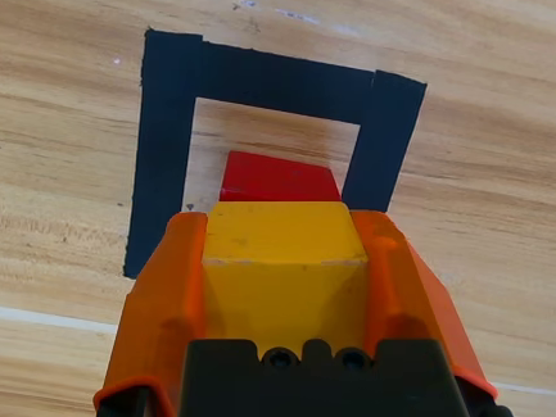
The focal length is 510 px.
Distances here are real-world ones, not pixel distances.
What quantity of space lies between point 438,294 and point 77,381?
0.20 metres

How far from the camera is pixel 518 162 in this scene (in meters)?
0.20

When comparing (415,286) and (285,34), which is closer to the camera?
(415,286)

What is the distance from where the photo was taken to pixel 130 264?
213 millimetres

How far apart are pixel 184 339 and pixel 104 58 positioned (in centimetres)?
12.0

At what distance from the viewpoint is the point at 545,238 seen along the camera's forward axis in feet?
0.70

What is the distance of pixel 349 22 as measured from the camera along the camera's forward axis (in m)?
0.17

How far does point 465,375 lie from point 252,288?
1.96 inches

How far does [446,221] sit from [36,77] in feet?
0.55

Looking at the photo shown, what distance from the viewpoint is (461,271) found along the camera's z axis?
0.22 m

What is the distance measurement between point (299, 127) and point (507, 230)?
98mm

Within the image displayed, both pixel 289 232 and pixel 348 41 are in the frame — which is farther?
pixel 348 41

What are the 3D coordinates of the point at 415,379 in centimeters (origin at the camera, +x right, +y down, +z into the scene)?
(2.1, 2.6, 7.7)

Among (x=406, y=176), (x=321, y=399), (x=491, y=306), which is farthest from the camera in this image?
(x=491, y=306)

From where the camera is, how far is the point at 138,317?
0.10 meters

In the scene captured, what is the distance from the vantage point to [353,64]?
18.1 cm

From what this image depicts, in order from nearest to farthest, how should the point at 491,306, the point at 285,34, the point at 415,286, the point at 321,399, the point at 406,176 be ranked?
the point at 321,399 < the point at 415,286 < the point at 285,34 < the point at 406,176 < the point at 491,306

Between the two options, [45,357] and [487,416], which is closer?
[487,416]

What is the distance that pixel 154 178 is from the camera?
0.646 ft

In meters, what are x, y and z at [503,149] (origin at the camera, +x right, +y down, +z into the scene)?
(0.087, -0.023, 0.196)

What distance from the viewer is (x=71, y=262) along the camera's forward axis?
21.1 cm

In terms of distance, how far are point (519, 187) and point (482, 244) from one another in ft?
0.09

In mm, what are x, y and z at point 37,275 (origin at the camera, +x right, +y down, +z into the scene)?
(-104, 29, 213)
